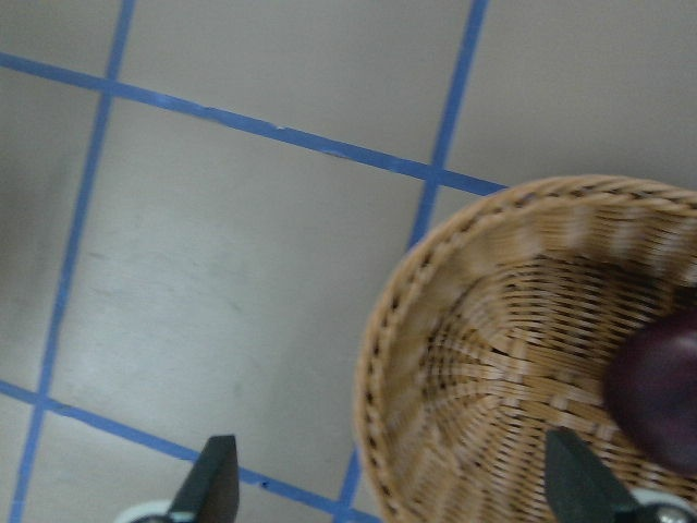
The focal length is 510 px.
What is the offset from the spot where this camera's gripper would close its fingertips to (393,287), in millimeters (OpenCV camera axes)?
(11, -44, 108)

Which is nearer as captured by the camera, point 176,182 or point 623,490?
point 623,490

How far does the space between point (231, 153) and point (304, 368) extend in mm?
157

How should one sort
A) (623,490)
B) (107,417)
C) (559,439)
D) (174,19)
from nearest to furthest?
(623,490) → (559,439) → (174,19) → (107,417)

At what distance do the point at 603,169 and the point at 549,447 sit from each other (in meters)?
0.229

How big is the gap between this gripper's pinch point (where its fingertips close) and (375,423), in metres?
0.115

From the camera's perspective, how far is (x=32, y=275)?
0.375 metres

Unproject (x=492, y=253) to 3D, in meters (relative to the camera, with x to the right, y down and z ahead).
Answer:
(0.083, -0.005, 0.297)

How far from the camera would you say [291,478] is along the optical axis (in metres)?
0.354

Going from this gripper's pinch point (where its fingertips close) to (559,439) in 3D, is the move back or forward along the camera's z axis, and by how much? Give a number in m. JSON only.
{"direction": "back", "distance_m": 0.023}

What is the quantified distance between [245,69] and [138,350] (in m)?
0.212

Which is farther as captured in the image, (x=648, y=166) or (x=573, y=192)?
(x=648, y=166)

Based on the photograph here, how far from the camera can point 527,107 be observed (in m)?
0.320

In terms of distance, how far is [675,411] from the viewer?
0.270 m

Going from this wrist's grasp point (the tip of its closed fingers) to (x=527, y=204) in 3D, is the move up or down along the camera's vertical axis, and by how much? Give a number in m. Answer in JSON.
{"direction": "up", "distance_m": 0.087}

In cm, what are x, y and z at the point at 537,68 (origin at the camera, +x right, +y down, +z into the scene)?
(11.7, -12.1, 31.8)

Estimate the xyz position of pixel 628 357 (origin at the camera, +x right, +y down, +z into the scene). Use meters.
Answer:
(0.155, 0.054, 0.281)

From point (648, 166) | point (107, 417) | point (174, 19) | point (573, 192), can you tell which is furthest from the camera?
point (107, 417)

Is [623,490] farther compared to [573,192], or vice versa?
[573,192]

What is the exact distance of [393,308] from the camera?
270mm

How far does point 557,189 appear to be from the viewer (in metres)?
0.259

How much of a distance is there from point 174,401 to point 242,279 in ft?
0.336

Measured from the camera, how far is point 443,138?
0.328m

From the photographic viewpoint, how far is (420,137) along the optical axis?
0.330 m

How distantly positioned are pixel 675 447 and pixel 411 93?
0.256 m

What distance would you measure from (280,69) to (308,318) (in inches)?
6.68

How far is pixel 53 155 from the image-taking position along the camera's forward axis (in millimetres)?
367
